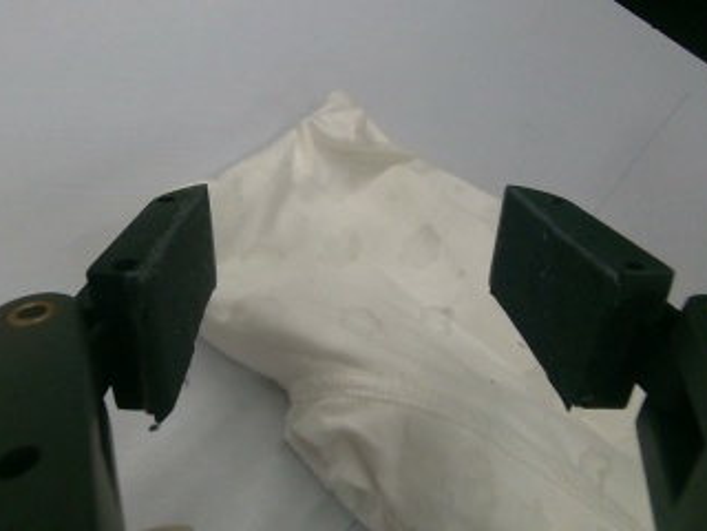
Ranking pixel x=604, y=308 and the garment near x=374, y=290 by depth, the farther comes out as the garment near x=374, y=290.
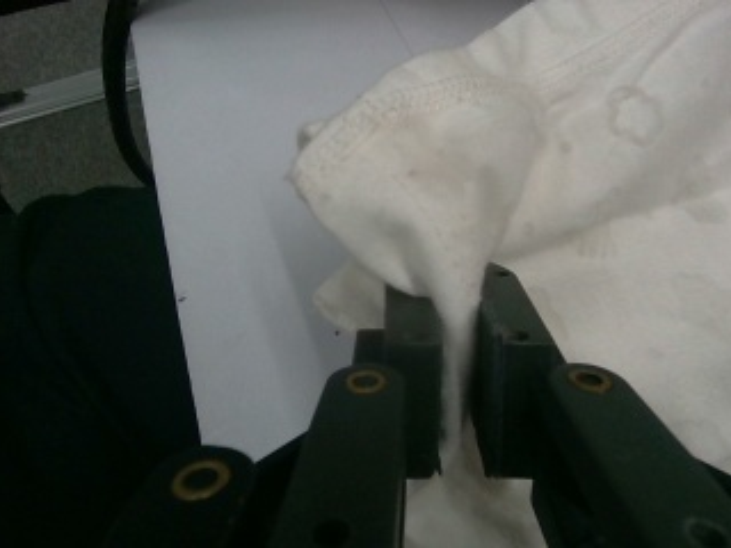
Ranking pixel x=106, y=329 and pixel x=277, y=348 by depth, the farther comes out as pixel x=106, y=329.
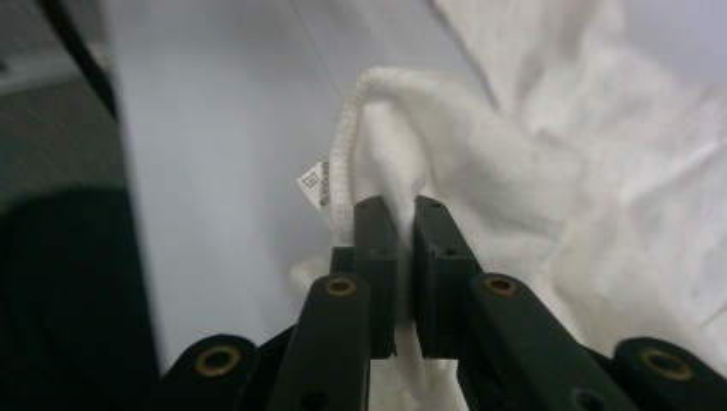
Ranking the garment near x=515, y=172 and pixel x=184, y=166 by depth, the farther comes out as pixel x=184, y=166.
